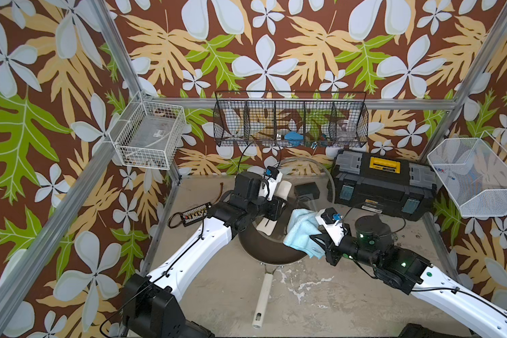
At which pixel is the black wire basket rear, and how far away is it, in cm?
(306, 119), 99.6 cm
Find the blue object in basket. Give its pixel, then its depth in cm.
(294, 138), 96.6 cm
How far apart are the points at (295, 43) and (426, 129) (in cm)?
65.8
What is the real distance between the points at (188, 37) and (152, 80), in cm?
21.9
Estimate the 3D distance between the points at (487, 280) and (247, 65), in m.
1.079
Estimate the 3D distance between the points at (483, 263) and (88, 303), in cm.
121.7
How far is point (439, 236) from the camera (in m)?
1.082
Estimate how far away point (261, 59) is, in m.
0.847
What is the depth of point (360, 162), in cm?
103.9
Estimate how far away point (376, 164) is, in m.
1.039
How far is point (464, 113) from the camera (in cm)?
94.1
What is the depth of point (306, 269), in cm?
93.3
